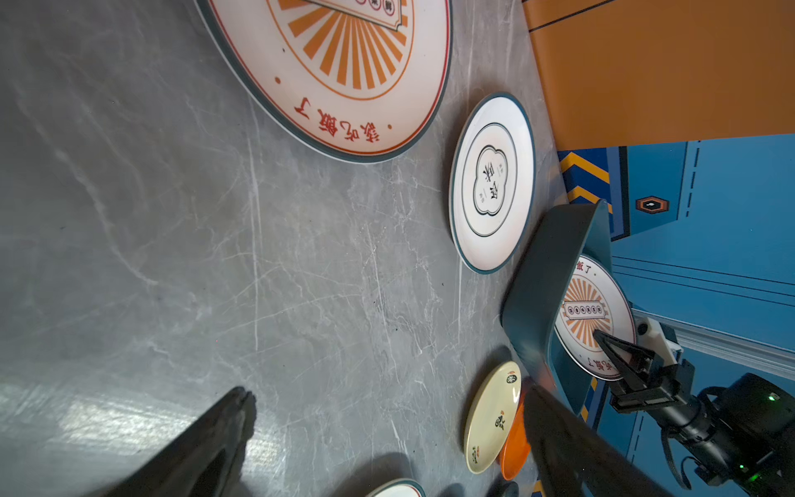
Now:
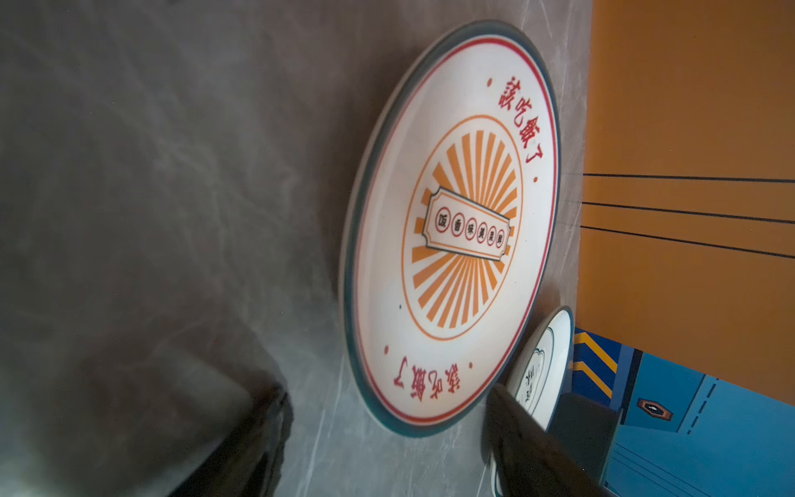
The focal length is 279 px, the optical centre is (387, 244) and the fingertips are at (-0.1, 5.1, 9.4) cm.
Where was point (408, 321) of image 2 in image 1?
[299, 67]
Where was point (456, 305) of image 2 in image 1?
[354, 67]
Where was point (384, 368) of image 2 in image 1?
[280, 93]
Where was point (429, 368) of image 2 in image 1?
[339, 118]
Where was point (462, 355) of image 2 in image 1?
[377, 116]
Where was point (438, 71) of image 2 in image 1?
out of view
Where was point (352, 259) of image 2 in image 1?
out of view
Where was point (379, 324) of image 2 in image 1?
[259, 54]
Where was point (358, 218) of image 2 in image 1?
out of view
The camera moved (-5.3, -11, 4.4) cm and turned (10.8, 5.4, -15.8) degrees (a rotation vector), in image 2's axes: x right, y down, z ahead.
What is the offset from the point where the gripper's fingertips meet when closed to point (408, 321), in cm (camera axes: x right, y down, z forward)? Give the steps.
Match in image 1: (299, 67)
Lens distortion: small, but non-square pixels can throw off triangulation
Depth by eye: about 13.0 cm
Right of the camera: about 1.0 cm
Down from the camera: about 3.4 cm
Offset = (right, down, depth) - fingertips = (1.0, 3.4, 13.0) - (-0.1, 5.1, 9.4) = (1.1, -1.7, 3.6) cm
Between the fingers? no
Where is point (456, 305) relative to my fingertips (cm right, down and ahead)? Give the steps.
Match in image 1: (354, 67)
Lens distortion: small, but non-square pixels can throw off triangulation
Depth by eye: about 15.7 cm
Right of the camera = (x - centre x) * depth / focal length = (456 - 387) * 15.7 / 279 = 3.9 cm
Down from the camera = (y - centre y) * depth / focal length = (305 - 244) * 15.7 / 279 = 3.4 cm
Offset = (right, down, depth) - fingertips = (3.9, 3.4, 15.7) - (-0.1, 5.1, 9.4) = (4.0, -1.7, 6.3) cm
Between the fingers? no
